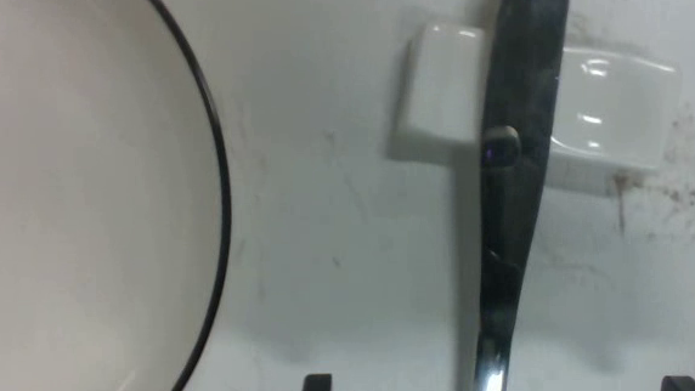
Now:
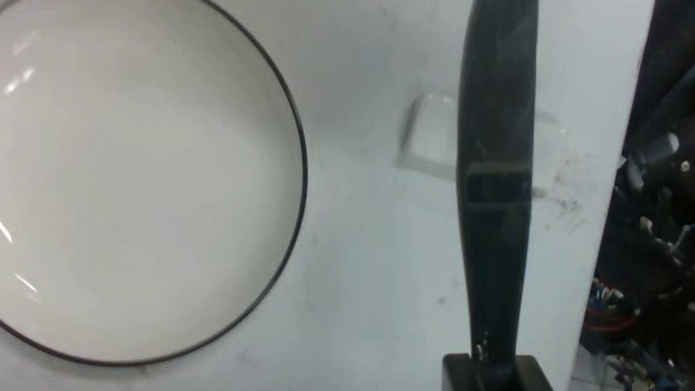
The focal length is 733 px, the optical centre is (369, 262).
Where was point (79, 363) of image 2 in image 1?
out of view
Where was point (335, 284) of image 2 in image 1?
[301, 361]
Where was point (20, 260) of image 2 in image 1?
out of view
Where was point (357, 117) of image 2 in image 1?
[314, 77]
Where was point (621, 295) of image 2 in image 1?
hidden
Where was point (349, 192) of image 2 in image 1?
[311, 205]
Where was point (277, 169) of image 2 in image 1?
[186, 176]
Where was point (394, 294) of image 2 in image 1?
[400, 369]
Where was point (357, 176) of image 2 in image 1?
[323, 178]
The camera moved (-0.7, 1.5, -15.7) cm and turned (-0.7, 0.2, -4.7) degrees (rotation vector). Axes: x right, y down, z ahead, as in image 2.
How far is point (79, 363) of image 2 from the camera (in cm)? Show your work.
In image 1: out of view, so can't triangulate
Estimated depth ≈ 39.5 cm
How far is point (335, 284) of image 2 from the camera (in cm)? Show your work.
In image 1: (301, 361)
Lens distortion: small
Without the rotation = (301, 361) rotated by (0.7, -0.2, 4.7) degrees = (291, 346)
Disparity in y = 346 − 284 = 62 px
Pixels from centre = 346 − 262 = 84 px
Depth = (focal length × move down − pixels from centre × move ahead) / disparity = (733 × 1.5 − 84 × (-15.7)) / 62 = (1099.5 − (-1318.8)) / 62 = 2418.3 / 62 = 39.0 cm
